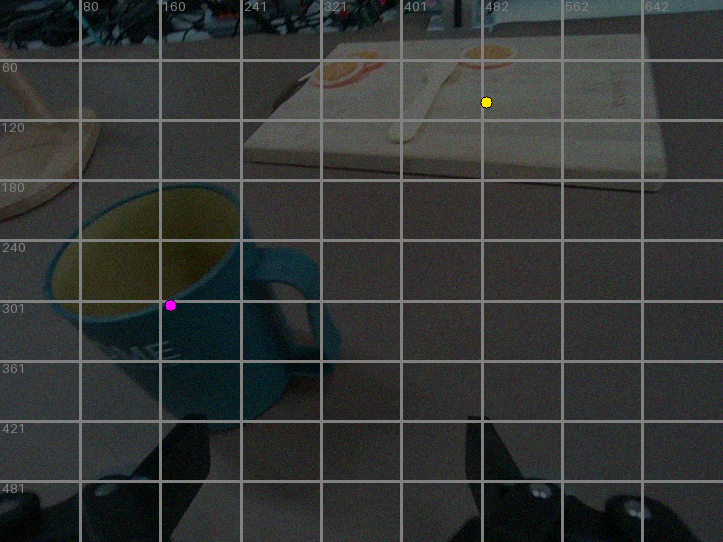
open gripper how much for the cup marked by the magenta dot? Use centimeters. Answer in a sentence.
The width of the cup marked by the magenta dot is 7.8 cm.

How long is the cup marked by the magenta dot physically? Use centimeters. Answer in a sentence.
The physical length of the cup marked by the magenta dot comes to roughly 12.1 cm.

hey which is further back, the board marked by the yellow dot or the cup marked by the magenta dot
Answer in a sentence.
Of the board marked by the yellow dot and the cup marked by the magenta dot, the camera is farther from the board.

